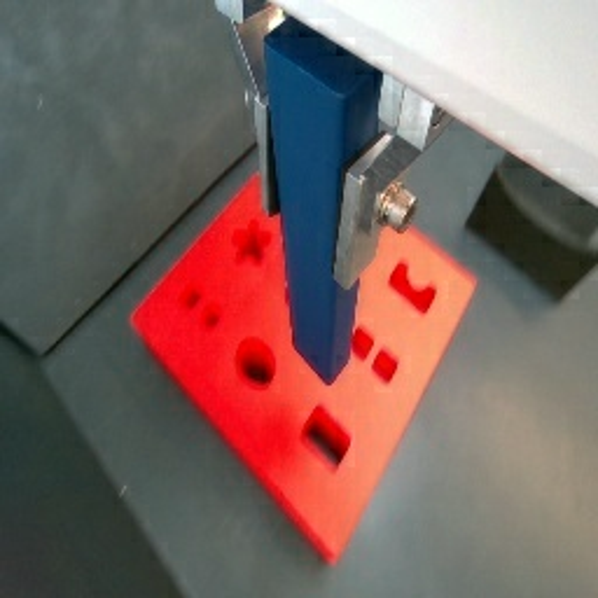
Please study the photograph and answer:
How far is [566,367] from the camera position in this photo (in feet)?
1.213

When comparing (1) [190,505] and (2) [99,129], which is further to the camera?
(2) [99,129]

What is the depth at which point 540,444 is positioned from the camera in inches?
13.41

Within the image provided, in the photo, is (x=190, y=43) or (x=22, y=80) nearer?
(x=22, y=80)

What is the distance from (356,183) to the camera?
0.364ft

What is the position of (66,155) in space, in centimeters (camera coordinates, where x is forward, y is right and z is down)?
(34.9, -21.7, -10.6)

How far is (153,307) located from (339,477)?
19.5 cm

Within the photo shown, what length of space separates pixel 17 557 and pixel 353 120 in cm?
24.2

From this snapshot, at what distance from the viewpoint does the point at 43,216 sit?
0.344 meters

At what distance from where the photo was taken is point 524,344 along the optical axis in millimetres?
378

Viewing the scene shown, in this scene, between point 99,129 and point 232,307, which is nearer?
point 232,307

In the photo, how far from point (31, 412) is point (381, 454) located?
0.284m

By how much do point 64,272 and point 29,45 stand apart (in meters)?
0.154

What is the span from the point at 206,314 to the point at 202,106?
19.8 cm

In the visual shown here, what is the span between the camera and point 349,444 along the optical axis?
29.9 centimetres

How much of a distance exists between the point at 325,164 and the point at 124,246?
12.98 inches

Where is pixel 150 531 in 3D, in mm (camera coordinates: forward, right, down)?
(306, -119, 146)

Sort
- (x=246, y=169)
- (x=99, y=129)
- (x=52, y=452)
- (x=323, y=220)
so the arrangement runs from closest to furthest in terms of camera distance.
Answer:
(x=323, y=220) < (x=52, y=452) < (x=99, y=129) < (x=246, y=169)

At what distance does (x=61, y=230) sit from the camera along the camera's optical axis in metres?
0.353

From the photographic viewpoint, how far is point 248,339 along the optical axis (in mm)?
321

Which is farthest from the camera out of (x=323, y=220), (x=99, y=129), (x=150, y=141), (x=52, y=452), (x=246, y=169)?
(x=246, y=169)

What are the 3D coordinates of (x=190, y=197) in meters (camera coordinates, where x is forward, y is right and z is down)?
(0.422, -0.117, -0.090)

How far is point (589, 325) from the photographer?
1.273ft
